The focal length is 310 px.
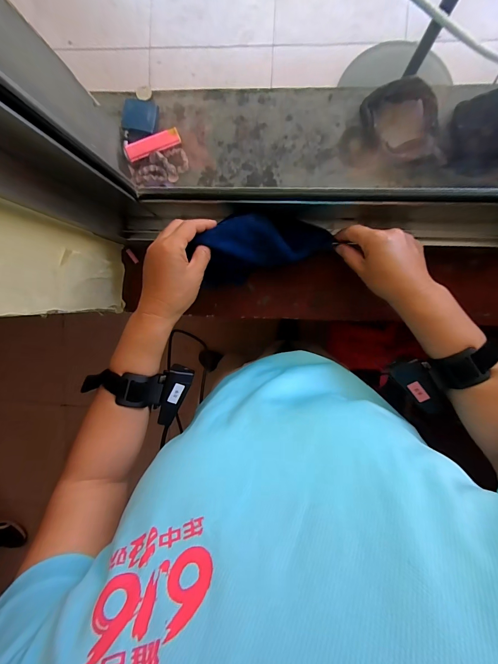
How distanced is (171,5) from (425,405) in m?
1.554

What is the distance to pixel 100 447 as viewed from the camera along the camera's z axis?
1.074ft

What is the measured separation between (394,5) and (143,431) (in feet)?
5.289

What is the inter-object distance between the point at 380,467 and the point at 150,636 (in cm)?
15.6

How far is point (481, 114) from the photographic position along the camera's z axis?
1.307 feet

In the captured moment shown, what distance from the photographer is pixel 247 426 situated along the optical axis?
10.38 inches

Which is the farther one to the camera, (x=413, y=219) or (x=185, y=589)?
(x=413, y=219)

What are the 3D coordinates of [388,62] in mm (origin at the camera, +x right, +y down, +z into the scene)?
(477, -924, 1071)

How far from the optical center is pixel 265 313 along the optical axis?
479mm

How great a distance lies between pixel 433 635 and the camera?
0.432 ft

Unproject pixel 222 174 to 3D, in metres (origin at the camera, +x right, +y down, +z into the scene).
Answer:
(-0.039, -0.232, 0.460)

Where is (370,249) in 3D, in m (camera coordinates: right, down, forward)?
(0.138, -0.094, 0.355)

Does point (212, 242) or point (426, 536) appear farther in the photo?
point (212, 242)

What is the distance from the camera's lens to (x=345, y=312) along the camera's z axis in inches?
18.49

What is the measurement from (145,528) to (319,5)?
1657 mm

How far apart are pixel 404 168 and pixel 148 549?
0.513 metres

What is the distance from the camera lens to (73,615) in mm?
176

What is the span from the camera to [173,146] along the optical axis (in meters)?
0.451

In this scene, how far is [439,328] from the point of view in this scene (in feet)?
1.073

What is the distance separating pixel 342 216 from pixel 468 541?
386 millimetres

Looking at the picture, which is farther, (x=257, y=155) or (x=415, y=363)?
(x=257, y=155)

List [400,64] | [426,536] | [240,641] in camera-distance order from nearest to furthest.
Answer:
[240,641], [426,536], [400,64]

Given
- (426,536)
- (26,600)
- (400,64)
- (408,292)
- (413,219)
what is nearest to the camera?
(426,536)
